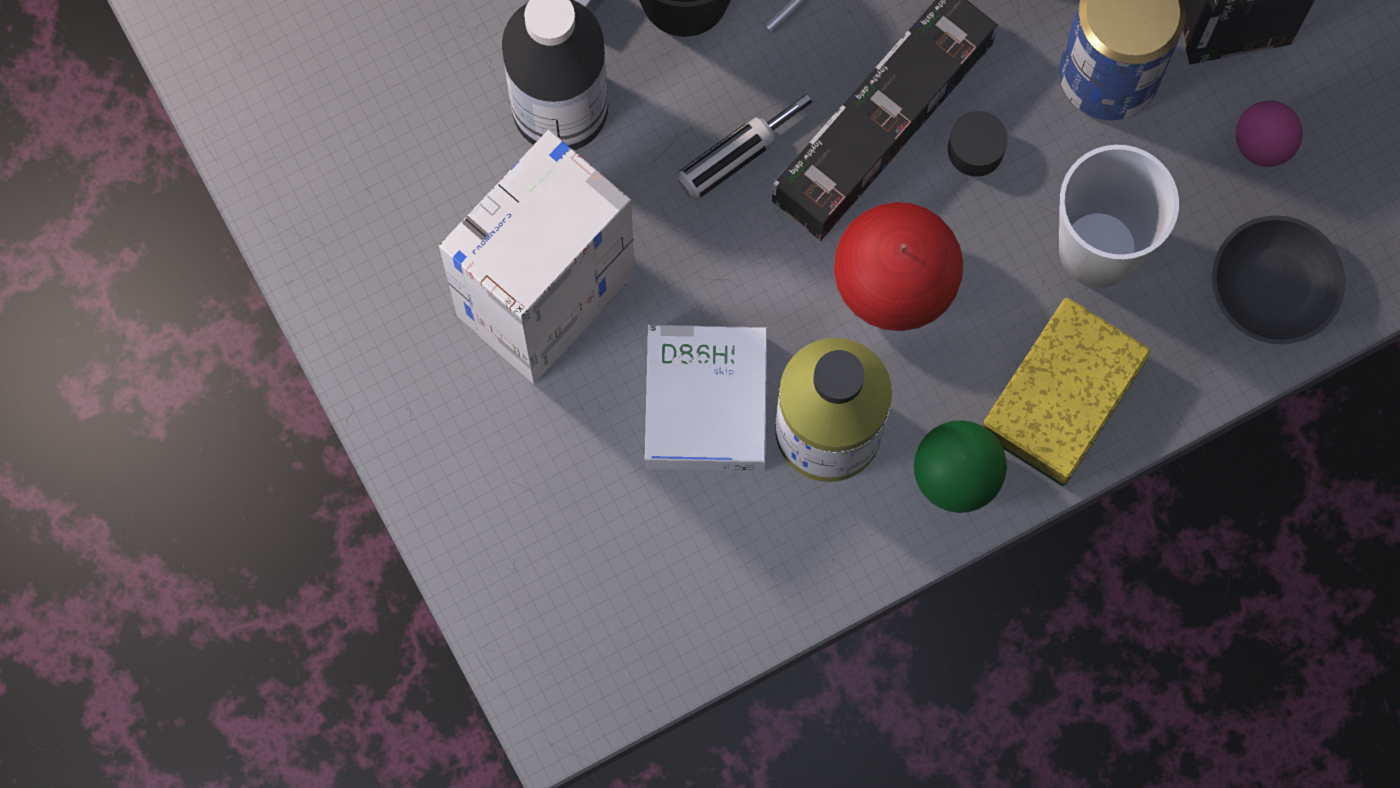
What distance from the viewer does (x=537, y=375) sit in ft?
6.996

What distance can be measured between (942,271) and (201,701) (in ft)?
3.472

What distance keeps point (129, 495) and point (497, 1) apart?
0.901 meters

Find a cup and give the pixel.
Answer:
(1114, 213)

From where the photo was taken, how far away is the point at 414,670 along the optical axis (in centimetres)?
291.3

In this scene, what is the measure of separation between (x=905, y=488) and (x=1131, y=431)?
14.9cm

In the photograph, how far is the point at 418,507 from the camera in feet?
6.969

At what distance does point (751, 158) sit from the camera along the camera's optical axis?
7.098ft

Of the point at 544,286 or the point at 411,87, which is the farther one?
the point at 411,87

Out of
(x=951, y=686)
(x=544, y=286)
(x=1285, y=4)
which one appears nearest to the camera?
(x=544, y=286)

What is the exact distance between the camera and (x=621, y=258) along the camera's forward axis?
6.855 ft

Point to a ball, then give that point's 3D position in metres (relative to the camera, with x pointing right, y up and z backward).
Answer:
[1269, 133], at (0.363, 0.166, -2.140)

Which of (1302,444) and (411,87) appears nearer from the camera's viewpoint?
(411,87)

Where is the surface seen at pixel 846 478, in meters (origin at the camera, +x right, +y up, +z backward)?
(0.093, -0.054, -2.127)

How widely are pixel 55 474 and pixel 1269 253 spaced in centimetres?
123.5

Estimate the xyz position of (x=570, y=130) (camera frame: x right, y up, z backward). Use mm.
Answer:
(-83, 168, -2137)

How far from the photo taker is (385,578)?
2932mm

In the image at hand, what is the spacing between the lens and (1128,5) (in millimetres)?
2075

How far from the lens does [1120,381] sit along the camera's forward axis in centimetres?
211.4
